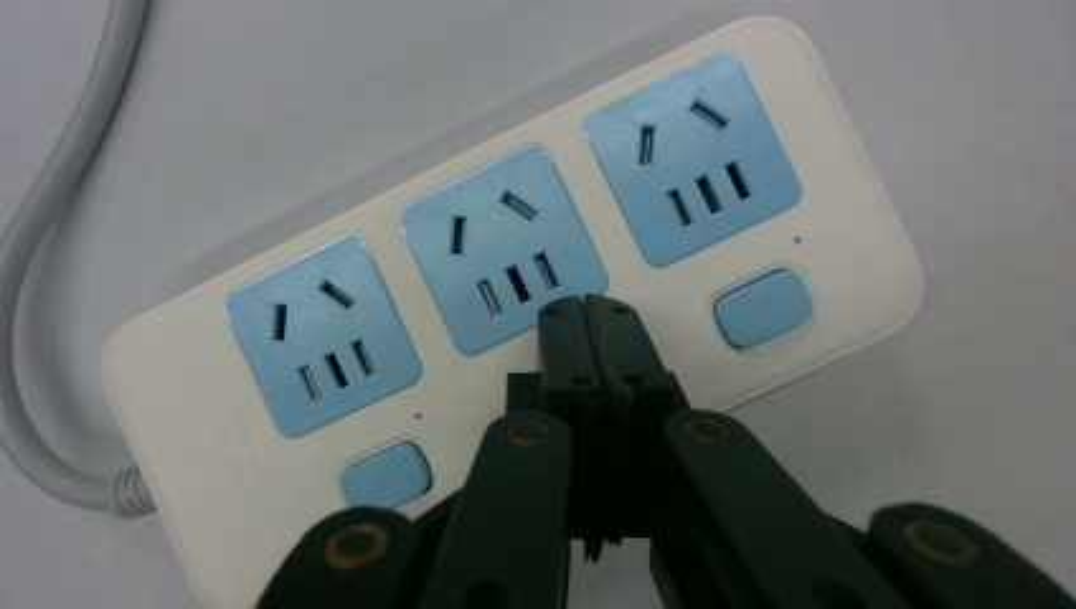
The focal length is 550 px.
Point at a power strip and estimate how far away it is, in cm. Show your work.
Pixel: (681, 196)
Edges: (150, 487), (863, 154)
Size in pixels = sqrt((863 - 150)^2 + (487 - 154)^2) = 787 px
Real size ≈ 16.4 cm
Distance = focal length * real size / size in pixels = 550 * 16.4 / 787 = 11.5 cm
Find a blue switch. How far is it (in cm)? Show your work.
Pixel: (765, 310)
Edges: (722, 329), (806, 287)
Size in pixels = sqrt((806 - 722)^2 + (329 - 287)^2) = 94 px
Real size ≈ 1.8 cm
Distance = focal length * real size / size in pixels = 550 * 1.8 / 94 = 10.5 cm
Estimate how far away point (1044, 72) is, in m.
0.135
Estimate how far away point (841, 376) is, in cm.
13.7
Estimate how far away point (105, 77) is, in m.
0.146
